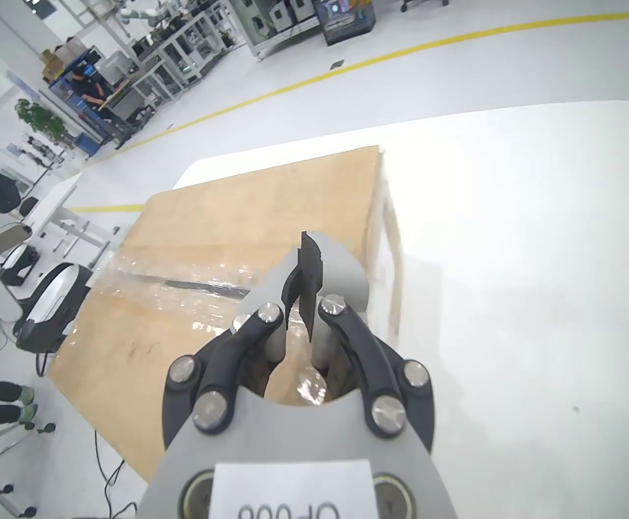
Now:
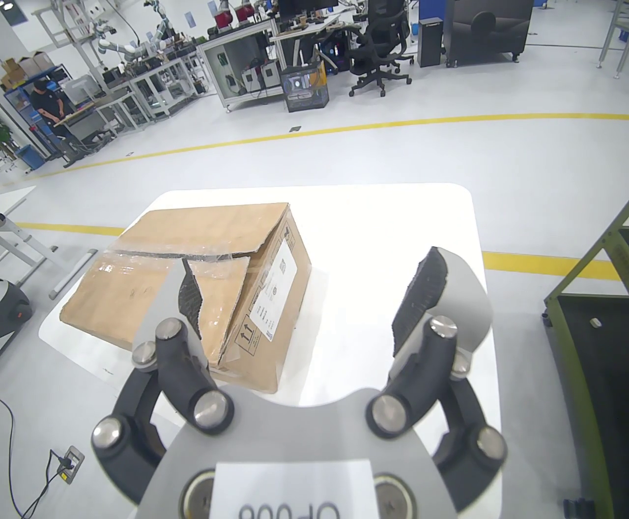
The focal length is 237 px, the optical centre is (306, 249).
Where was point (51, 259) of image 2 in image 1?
[112, 241]
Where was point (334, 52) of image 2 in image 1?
out of view
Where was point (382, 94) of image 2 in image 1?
[445, 3]
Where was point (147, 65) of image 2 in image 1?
[172, 27]
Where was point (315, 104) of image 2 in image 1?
[359, 30]
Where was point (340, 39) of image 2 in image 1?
out of view
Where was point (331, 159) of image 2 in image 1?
[385, 94]
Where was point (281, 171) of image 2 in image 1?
[325, 119]
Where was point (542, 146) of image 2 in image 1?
out of view
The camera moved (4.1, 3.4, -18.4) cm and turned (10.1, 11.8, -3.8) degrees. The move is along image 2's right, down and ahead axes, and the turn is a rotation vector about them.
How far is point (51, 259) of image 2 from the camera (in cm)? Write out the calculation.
Same point in image 1: (112, 241)
Lens distortion: too large to triangulate
Depth by eye ≈ 163.7 cm
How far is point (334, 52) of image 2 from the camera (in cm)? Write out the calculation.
Same point in image 1: out of view, so can't triangulate
Depth by eye ≈ 345.5 cm
